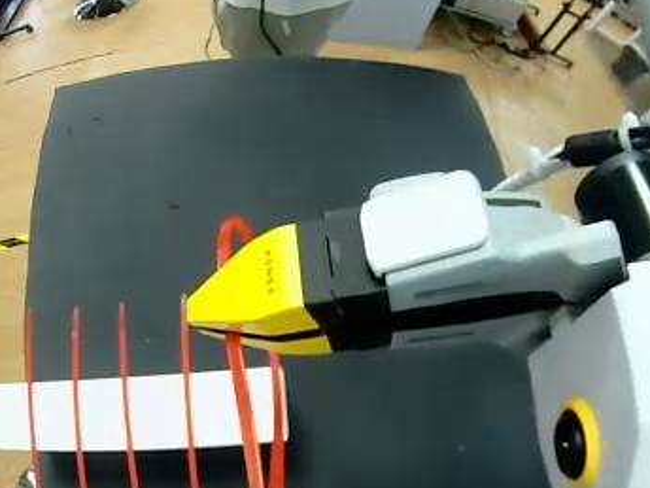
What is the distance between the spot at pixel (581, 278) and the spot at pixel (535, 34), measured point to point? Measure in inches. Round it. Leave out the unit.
109
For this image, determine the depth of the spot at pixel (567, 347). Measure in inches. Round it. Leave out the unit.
4
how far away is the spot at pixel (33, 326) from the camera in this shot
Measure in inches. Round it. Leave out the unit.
15
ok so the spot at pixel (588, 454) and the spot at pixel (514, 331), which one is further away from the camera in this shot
spot at pixel (514, 331)
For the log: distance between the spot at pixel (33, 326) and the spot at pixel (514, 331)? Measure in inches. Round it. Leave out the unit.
19
